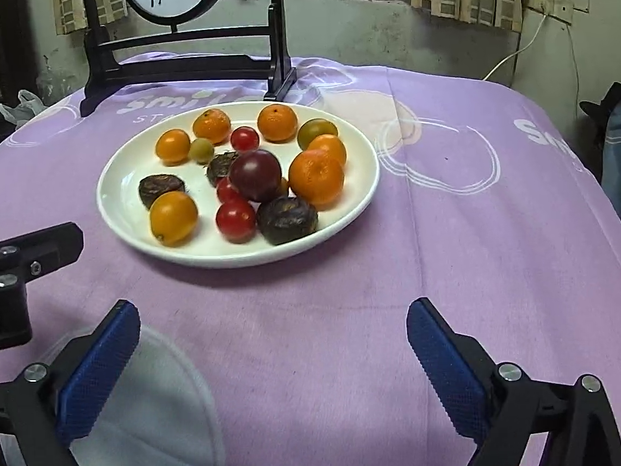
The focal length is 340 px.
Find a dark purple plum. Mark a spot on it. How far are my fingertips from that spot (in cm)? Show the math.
Where the fingertips would meet: pixel (276, 300), depth ≈ 12.9 cm
Dark purple plum: pixel (255, 175), depth ≈ 24.0 cm
Ahead = object depth - fingertip depth = 24.0 - 12.9 = 11.1 cm
Right of the fingertips ≈ -1.5 cm
Down from the fingertips ≈ -6.0 cm
Straight-line distance = √(ahead² + right² + down²) = √(11.1² + (-1.5)² + (-6.0)²) = 12.7 cm
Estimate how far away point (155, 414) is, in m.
0.157
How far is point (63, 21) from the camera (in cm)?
93.4
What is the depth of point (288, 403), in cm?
16.3
